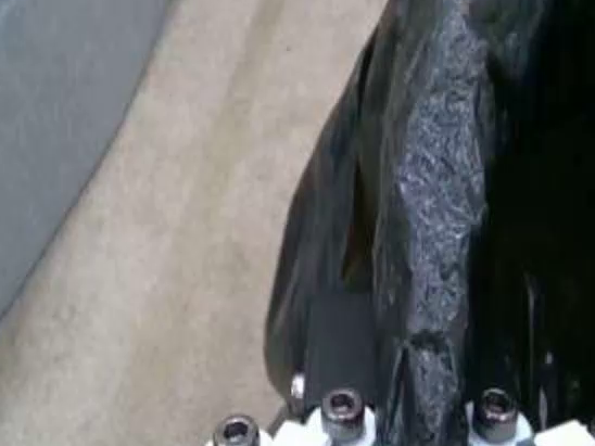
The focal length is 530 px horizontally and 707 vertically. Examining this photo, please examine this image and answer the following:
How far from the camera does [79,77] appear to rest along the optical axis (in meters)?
0.620

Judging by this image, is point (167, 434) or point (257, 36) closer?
point (167, 434)

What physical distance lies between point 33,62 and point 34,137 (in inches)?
2.16

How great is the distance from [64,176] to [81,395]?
0.663 feet

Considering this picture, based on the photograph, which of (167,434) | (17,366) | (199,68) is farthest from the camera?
(199,68)

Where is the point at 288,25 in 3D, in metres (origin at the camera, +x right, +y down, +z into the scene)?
(-0.010, -0.205, 0.763)

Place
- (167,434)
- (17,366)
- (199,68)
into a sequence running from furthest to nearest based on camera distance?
(199,68), (17,366), (167,434)

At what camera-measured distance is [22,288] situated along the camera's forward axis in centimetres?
57.3

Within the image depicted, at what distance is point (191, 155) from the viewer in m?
0.646

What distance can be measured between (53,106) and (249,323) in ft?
0.903

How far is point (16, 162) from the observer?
547mm

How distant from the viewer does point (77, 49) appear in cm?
61.3

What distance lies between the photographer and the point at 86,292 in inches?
22.04

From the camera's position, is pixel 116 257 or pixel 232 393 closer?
pixel 232 393

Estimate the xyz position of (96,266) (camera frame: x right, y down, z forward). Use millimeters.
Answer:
(-209, 35, 576)

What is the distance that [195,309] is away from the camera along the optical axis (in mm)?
526

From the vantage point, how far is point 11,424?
1.613ft

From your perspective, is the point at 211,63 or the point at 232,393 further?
the point at 211,63

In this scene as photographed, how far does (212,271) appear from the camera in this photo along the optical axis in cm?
54.8

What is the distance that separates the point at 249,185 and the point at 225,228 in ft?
0.170

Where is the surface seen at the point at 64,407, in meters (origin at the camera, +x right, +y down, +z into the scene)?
(-0.209, 0.126, 0.491)

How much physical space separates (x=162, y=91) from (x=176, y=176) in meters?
0.128

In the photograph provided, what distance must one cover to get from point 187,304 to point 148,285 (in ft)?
0.159
